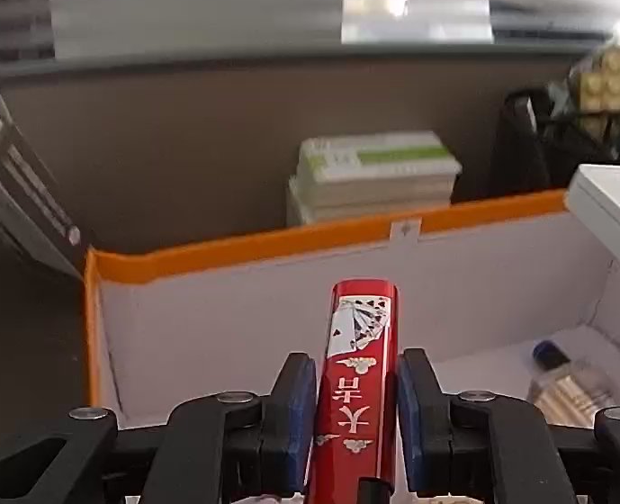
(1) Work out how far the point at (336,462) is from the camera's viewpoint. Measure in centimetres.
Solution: 11.8
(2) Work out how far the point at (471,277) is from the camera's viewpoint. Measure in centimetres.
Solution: 33.8
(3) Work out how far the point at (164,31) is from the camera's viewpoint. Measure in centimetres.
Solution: 39.3
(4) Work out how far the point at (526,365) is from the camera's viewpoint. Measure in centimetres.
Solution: 37.2
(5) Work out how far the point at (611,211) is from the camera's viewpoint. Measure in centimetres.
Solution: 18.5
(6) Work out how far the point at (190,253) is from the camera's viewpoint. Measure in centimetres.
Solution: 28.1
